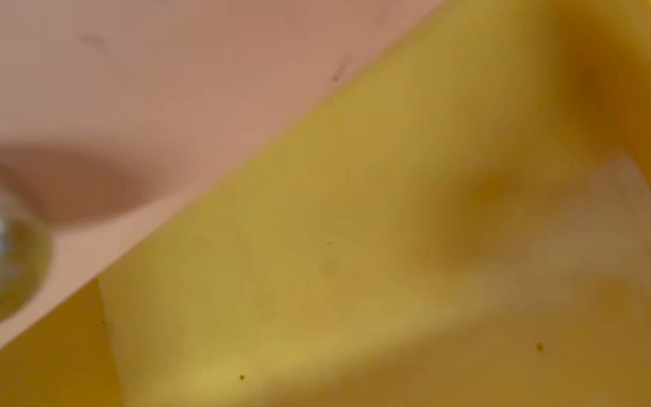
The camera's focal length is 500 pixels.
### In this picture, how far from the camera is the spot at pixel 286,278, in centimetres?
18.6 centimetres

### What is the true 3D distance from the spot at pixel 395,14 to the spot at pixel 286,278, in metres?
0.120 metres

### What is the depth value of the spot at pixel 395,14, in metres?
0.082 metres

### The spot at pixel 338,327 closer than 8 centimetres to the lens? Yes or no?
no

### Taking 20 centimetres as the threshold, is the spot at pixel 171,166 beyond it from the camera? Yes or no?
no

